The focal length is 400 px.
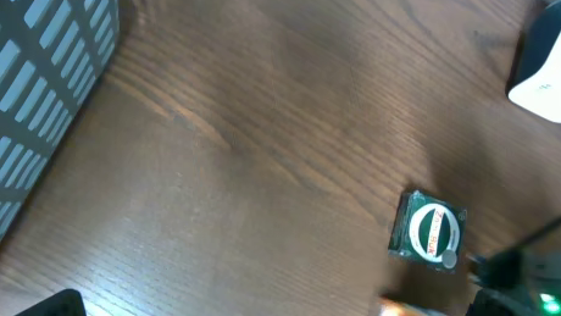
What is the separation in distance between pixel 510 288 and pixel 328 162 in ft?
0.606

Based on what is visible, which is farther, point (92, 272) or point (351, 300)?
point (351, 300)

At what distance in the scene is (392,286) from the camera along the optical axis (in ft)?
1.268

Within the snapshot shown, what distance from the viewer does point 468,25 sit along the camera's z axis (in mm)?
465

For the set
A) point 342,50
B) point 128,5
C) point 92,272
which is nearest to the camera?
point 92,272

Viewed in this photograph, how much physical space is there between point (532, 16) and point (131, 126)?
1.590ft

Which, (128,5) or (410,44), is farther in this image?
(410,44)

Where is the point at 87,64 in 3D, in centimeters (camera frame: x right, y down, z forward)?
(-14.5, -7.0, 29.6)

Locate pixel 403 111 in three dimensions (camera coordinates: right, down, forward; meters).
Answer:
(0.130, -0.049, 0.424)

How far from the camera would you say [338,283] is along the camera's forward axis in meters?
0.374

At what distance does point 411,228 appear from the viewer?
1.237ft

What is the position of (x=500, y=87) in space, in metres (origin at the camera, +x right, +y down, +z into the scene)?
(0.254, -0.081, 0.461)

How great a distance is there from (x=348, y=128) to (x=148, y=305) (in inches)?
9.85

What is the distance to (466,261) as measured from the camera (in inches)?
16.18

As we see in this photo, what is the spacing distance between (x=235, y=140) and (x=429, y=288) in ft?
0.800

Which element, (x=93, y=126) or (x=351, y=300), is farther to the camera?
(x=351, y=300)

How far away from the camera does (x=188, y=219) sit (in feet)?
1.151

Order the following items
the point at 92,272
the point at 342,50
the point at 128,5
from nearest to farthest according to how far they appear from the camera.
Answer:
1. the point at 92,272
2. the point at 128,5
3. the point at 342,50

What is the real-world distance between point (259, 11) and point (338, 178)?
18.6 centimetres

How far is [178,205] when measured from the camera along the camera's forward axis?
0.351 meters

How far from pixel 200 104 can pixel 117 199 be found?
0.113m

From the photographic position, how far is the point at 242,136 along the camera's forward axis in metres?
0.376

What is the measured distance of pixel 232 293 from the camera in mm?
349
